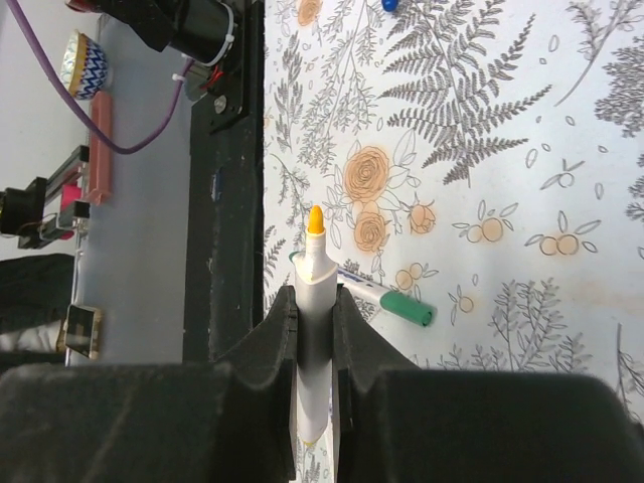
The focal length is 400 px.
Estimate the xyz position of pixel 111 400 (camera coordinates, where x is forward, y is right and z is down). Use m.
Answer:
(0.033, -0.018, 0.013)

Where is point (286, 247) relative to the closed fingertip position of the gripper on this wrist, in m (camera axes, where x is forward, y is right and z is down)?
(0.177, -0.028, -0.018)

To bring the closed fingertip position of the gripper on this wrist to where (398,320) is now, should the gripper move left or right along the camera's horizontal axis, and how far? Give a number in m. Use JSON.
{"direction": "right", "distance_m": 0.049}

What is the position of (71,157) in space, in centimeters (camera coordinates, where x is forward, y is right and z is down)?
(76.6, -49.0, -17.3)

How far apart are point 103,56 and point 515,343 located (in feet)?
2.599

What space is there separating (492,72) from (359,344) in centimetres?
19.7

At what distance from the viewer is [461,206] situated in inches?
8.87

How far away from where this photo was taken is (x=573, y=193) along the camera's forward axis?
18.7cm

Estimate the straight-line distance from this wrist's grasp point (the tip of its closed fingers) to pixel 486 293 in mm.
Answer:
108

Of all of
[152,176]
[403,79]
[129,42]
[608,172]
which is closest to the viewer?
[608,172]

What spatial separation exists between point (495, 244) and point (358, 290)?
0.087 metres

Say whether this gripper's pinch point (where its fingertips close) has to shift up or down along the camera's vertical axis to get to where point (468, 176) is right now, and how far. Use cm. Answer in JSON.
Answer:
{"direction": "up", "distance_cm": 5.9}

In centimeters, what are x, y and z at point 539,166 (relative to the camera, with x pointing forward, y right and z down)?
(19.8, 11.0, -4.0)

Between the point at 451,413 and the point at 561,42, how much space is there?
0.230 meters

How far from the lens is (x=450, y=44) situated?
0.795 ft

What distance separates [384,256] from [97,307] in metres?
0.564

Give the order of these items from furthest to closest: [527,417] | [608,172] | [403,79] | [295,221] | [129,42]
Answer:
[129,42] > [295,221] > [403,79] > [608,172] > [527,417]

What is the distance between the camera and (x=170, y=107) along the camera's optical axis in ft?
1.673

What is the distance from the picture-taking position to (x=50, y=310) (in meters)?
1.026

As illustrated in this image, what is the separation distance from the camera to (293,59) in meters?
0.350

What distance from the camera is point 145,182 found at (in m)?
0.554

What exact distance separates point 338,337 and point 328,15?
1.014 ft

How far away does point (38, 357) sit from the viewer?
960 mm

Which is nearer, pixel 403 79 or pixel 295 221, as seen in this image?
pixel 403 79

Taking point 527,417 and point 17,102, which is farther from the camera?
point 17,102

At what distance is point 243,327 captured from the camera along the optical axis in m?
0.355
